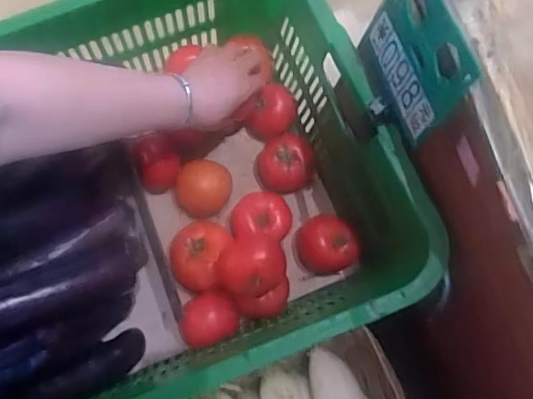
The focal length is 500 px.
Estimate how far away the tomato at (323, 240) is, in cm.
61.3
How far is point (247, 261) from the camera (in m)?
0.527
